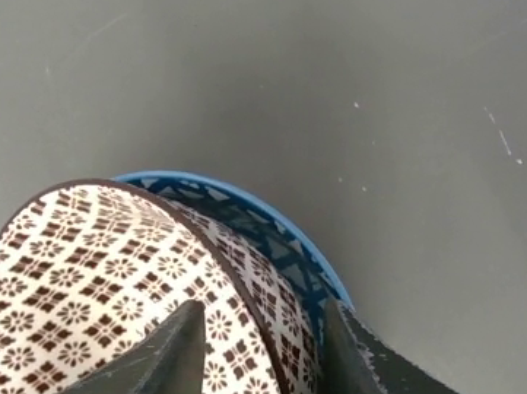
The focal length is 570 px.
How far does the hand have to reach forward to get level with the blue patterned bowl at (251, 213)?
2.3 cm
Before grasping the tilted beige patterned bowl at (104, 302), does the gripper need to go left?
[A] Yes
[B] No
A
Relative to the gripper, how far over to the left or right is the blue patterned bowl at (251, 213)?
left 0.3 cm
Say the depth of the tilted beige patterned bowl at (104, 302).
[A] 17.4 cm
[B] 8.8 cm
A
